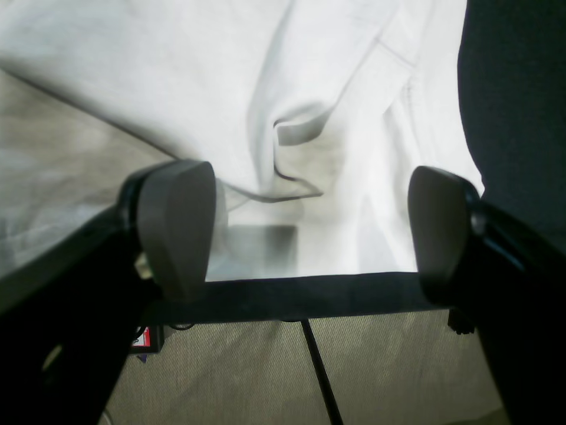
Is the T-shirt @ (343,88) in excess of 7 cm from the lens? Yes.
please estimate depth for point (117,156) 15 cm.
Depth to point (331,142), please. 16 cm.
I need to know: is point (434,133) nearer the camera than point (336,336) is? Yes.
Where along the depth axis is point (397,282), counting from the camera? 19 cm.
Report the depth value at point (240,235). 17 cm.
